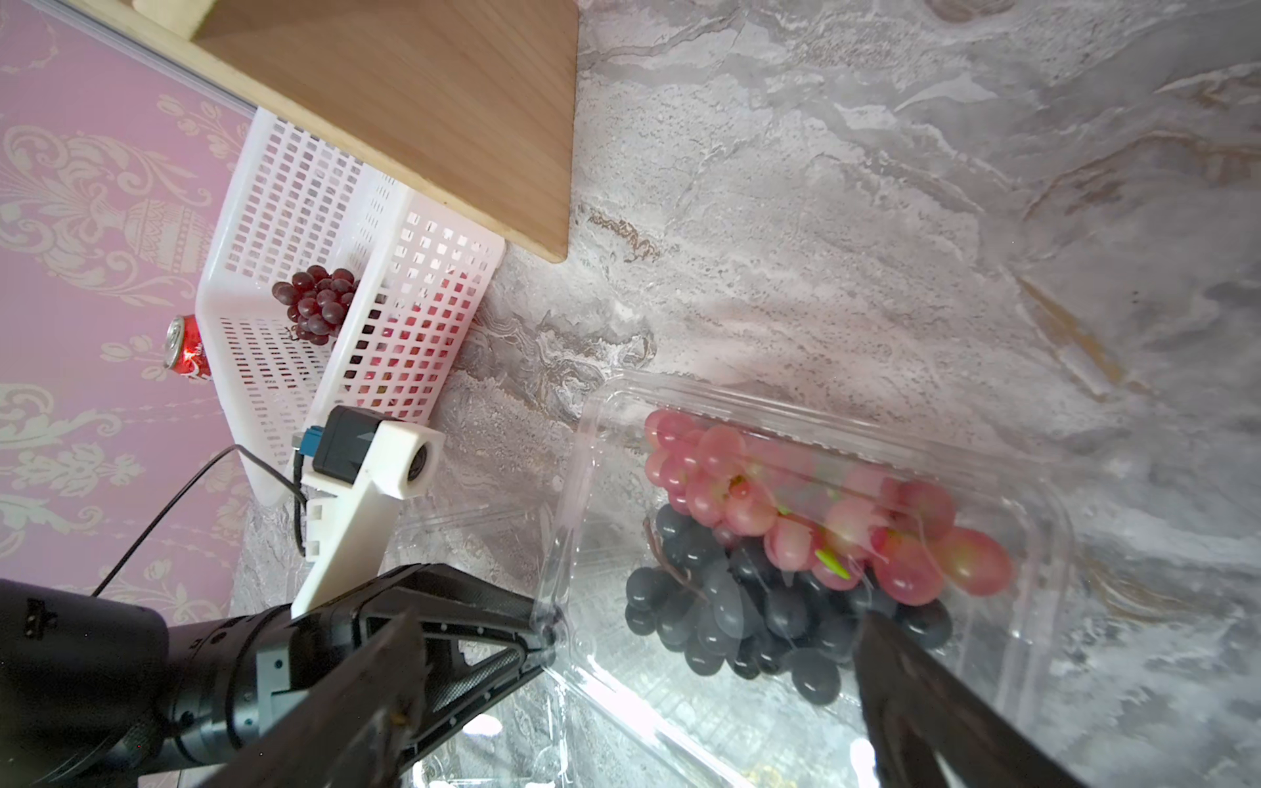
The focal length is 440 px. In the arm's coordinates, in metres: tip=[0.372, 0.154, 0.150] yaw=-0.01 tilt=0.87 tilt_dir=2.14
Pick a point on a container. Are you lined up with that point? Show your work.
Container: at (737, 731)
Going straight down, the gripper lands at: (765, 576)
Gap right in the picture: about -0.031 m
Gap up in the picture: about -0.074 m
Picture right, in the arm's axes = (cos(yaw), sin(yaw)) = (cos(-0.01), sin(-0.01)) = (1.000, -0.010)
Picture up, in the arm's axes = (-sin(yaw), cos(yaw)) = (0.010, 1.000)
Move = gap right * picture right + gap up * picture up = -0.031 * (1.000, -0.010) + (-0.074) * (0.010, 1.000) = (-0.032, -0.074) m
Target = tip + move = (0.372, 0.154) + (-0.032, -0.074) = (0.340, 0.080) m
Length of the move = sqrt((-0.032)^2 + (-0.074)^2) = 0.081 m
Lined up (within 0.02 m)? 0.081 >= 0.02, so no
